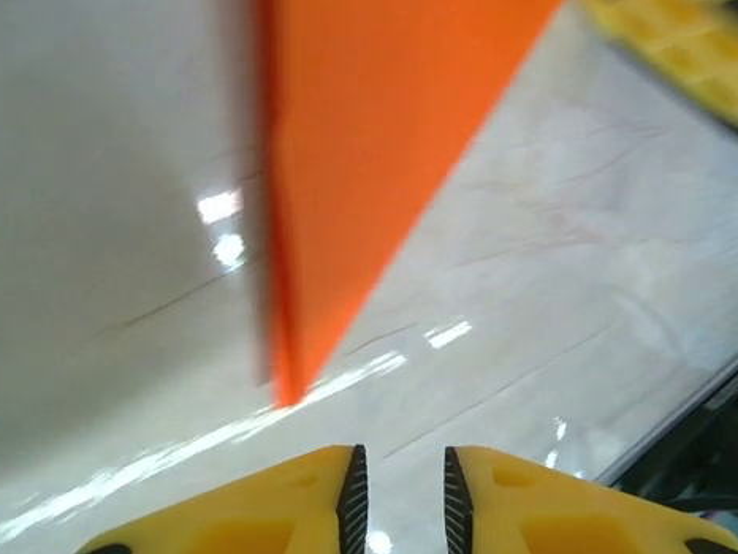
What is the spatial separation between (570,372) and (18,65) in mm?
184

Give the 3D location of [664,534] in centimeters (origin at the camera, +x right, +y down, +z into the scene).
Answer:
(3.0, 2.6, 6.3)

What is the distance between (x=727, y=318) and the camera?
0.309 meters

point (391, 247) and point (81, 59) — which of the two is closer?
point (81, 59)

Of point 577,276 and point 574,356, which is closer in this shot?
point 577,276

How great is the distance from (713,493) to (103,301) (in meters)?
0.361

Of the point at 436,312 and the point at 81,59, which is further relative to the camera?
the point at 436,312

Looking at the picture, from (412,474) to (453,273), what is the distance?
0.060m

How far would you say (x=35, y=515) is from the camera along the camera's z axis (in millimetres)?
99

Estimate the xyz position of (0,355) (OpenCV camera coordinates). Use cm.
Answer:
(-4.9, 1.0, 8.5)

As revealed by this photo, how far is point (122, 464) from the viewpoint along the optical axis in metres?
0.106

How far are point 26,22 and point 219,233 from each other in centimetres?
3.9

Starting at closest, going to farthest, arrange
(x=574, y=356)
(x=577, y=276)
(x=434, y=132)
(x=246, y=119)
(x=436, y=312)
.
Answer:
(x=246, y=119)
(x=434, y=132)
(x=436, y=312)
(x=577, y=276)
(x=574, y=356)

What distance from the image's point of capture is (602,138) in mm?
158

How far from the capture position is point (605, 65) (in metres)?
0.144

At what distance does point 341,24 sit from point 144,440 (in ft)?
0.245

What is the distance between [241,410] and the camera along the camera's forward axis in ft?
0.385

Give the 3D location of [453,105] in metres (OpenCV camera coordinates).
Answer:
(0.016, -0.032, 0.115)

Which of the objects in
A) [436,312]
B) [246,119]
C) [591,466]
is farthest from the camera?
[591,466]

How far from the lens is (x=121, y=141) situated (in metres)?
0.082

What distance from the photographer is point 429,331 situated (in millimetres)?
145

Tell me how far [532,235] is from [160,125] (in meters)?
0.100

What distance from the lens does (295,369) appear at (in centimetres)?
11.9
